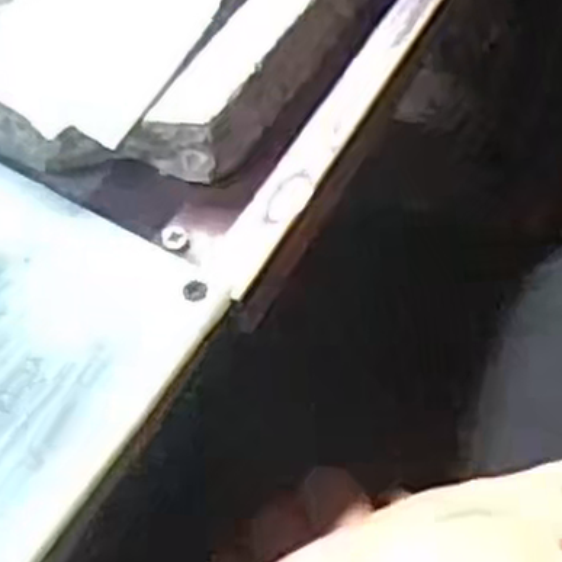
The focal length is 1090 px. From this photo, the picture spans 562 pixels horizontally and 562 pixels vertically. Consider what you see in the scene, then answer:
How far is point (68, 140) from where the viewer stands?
26.7cm

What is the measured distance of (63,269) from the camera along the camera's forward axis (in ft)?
0.86

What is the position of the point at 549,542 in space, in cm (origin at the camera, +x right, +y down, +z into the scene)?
(5.0, 4.9, 20.4)

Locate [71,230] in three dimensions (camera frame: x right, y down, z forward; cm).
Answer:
(-5.1, -1.3, 27.2)

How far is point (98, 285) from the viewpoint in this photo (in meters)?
0.26

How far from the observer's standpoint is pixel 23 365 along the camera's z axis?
0.822 ft

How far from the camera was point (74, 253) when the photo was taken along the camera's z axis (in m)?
0.27

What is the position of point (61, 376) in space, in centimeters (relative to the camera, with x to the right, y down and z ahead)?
(-4.9, 2.1, 24.9)

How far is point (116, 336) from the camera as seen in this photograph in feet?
0.84

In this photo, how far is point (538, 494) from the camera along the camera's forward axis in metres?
0.22

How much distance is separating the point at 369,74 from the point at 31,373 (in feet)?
0.42

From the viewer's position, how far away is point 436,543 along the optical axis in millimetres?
214

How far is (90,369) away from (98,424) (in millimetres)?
13

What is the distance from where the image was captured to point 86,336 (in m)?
0.26
